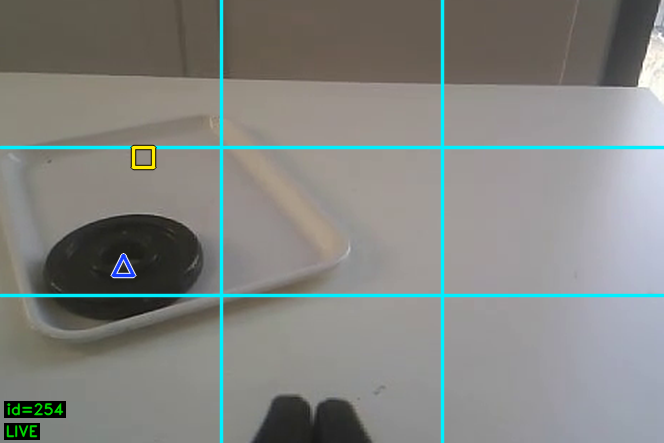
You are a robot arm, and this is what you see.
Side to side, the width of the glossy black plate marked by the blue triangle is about 9.4 centimetres.
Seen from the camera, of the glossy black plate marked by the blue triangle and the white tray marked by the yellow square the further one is the white tray.
